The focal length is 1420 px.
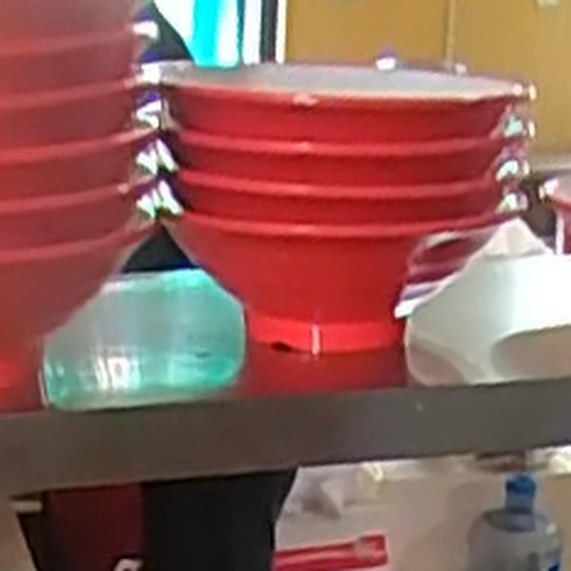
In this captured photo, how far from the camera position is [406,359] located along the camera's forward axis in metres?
0.77

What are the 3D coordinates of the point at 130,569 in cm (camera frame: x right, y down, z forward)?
(-11.1, 20.3, 99.8)

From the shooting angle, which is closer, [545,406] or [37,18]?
[37,18]

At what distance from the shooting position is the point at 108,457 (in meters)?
0.63

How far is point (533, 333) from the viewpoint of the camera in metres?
0.82

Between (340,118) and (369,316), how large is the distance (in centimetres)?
11.9

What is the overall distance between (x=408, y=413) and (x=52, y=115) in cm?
22.0

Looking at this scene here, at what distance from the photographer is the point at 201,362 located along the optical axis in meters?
0.76

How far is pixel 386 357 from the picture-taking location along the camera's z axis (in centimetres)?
76.4

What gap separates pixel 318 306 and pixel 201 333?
7.5cm

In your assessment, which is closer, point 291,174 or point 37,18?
point 37,18

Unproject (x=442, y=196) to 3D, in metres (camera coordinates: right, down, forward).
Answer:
(0.075, -0.042, 0.689)

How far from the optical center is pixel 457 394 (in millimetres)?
688

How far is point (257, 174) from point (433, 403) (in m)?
0.14

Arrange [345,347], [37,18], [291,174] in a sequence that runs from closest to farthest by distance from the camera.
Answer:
[37,18] → [291,174] → [345,347]

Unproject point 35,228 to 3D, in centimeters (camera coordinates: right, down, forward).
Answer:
(-10.6, -2.4, 60.3)

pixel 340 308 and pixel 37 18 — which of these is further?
pixel 340 308

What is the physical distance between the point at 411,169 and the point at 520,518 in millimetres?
2073

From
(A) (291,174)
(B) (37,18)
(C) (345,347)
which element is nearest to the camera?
(B) (37,18)

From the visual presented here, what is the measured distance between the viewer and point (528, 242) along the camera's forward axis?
805mm

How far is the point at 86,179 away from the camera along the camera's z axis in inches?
24.72

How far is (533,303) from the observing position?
32.01 inches

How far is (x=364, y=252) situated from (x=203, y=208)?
81mm
